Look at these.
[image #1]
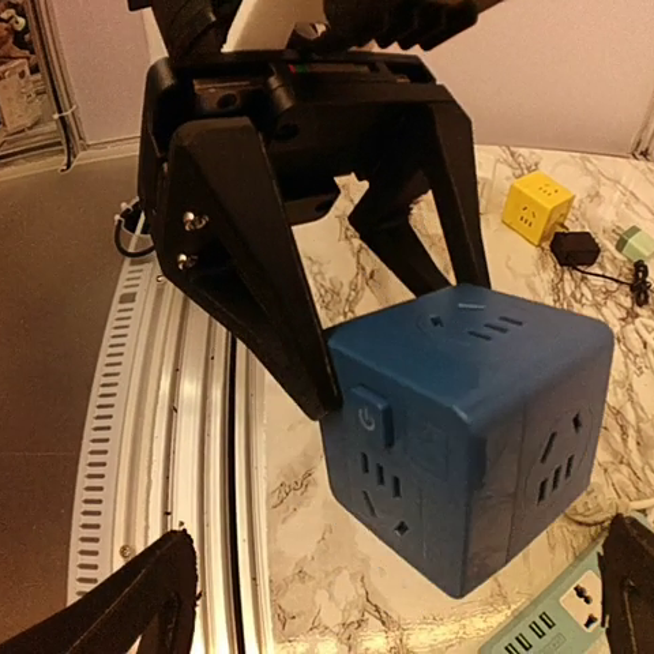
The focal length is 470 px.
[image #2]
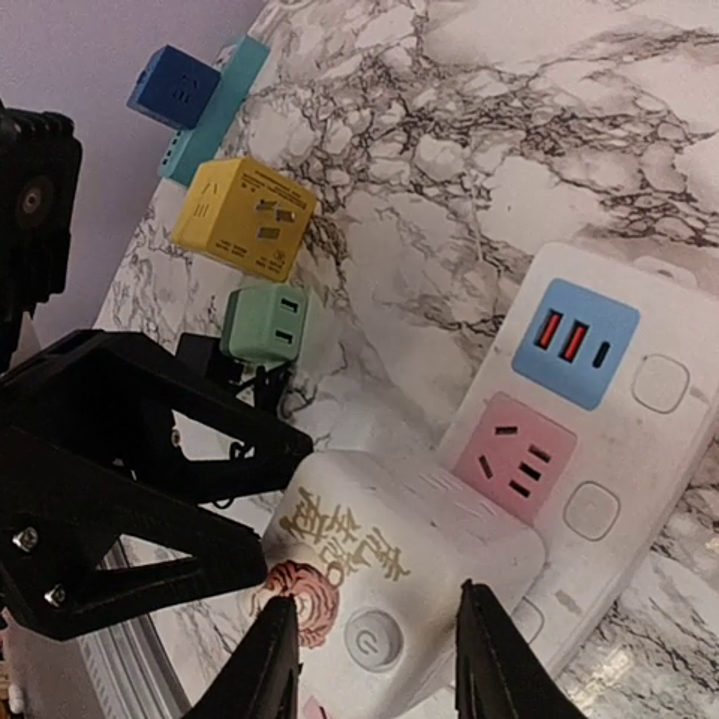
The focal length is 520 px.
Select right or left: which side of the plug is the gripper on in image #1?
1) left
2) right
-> 1
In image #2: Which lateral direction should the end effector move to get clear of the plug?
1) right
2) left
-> 1
